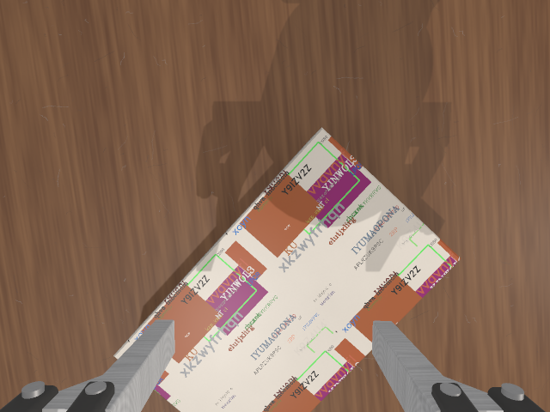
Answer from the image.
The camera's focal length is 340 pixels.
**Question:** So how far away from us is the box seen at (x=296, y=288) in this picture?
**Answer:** about 17.2 centimeters

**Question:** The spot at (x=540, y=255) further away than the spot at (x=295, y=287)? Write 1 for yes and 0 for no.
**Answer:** 1

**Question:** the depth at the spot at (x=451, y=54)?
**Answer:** about 19.3 centimeters

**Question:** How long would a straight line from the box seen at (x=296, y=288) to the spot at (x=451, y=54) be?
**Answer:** about 15.7 centimeters

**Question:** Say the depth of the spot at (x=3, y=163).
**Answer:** about 19.7 centimeters

